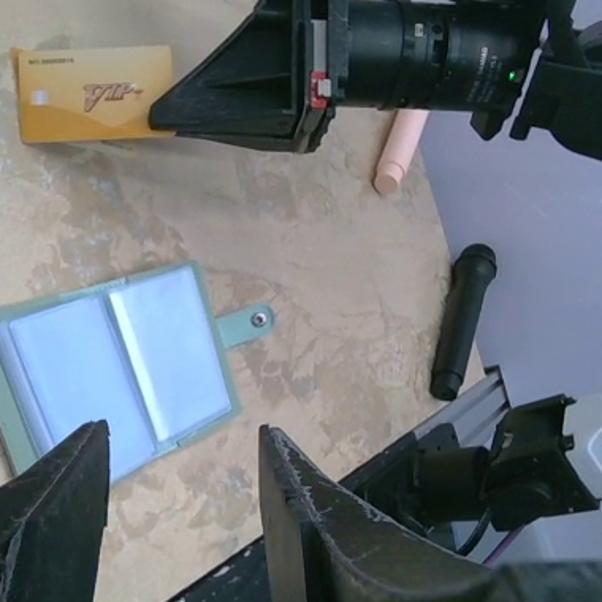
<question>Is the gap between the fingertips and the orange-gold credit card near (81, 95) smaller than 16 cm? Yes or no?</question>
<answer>no</answer>
